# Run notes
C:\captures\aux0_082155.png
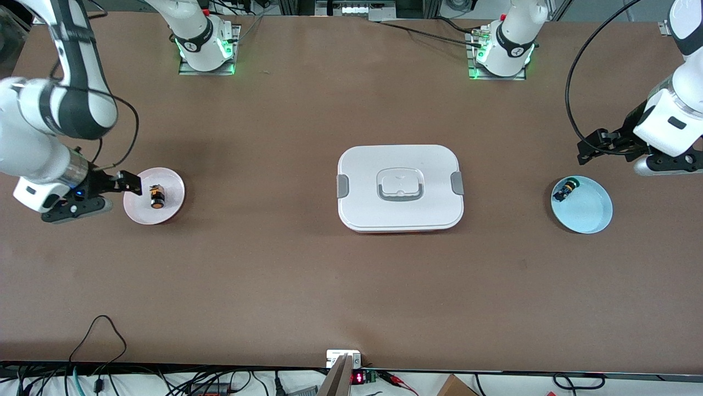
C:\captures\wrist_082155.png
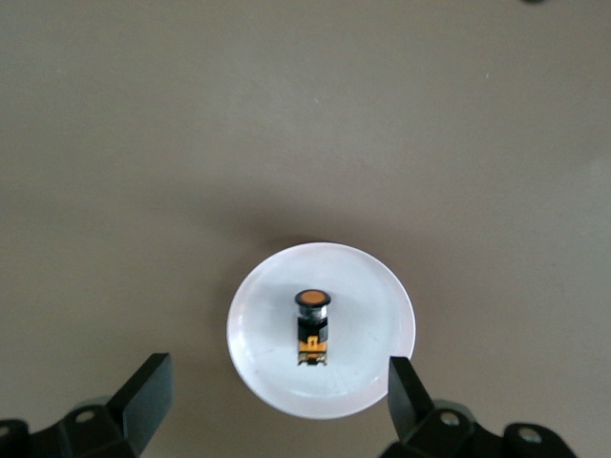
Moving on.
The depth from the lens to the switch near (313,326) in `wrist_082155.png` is 0.349 metres.
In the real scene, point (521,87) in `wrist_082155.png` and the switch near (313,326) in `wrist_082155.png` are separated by 0.298 metres, point to point.
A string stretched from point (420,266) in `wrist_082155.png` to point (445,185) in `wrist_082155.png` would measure 0.084 metres.
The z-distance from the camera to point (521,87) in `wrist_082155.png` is 0.343 metres.
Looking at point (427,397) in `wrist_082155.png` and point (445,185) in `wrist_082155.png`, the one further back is point (445,185) in `wrist_082155.png`.
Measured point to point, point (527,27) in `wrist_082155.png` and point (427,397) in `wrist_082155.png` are 0.362 metres apart.
